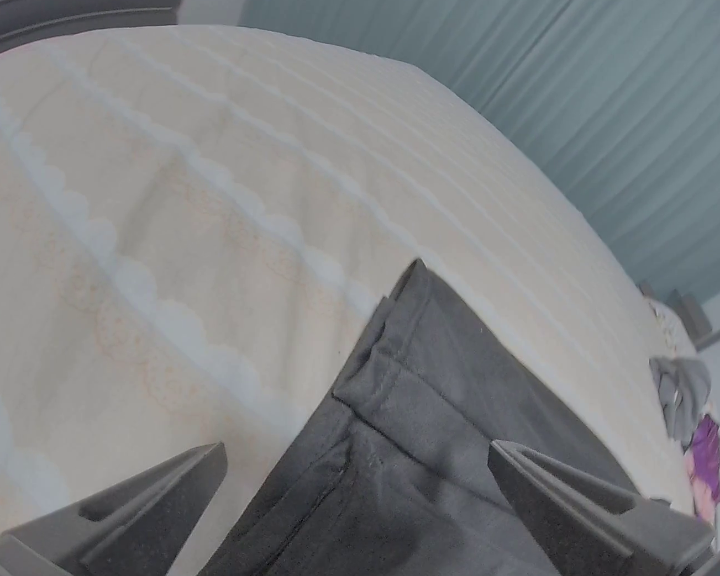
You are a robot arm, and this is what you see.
What is the distance between point (373,385) and point (479,213), measured point to point?
(A) 0.396 m
(B) 0.893 m
(C) 0.263 m
(D) 0.595 m
-> C
How much distance separates the camera from point (373,385)?
(A) 0.126 m
(B) 0.411 m
(C) 0.187 m
(D) 0.277 m
-> A
From point (495,366), how far is point (571,136)?
(A) 3.217 m
(B) 2.218 m
(C) 1.530 m
(D) 1.055 m
-> C
Tell me the distance from the viewpoint to point (479,213).
(A) 0.458 m
(B) 0.313 m
(C) 0.215 m
(D) 0.668 m
-> B
Which object has the greater depth, point (571,136) or point (182,517)?
(A) point (571,136)
(B) point (182,517)
-> A
Please determine whether point (495,366) is closer to the camera than point (322,422).
(A) No
(B) Yes
-> A
how about point (464,255), is it farther than 0.49 m from the camera
(A) No
(B) Yes
-> A
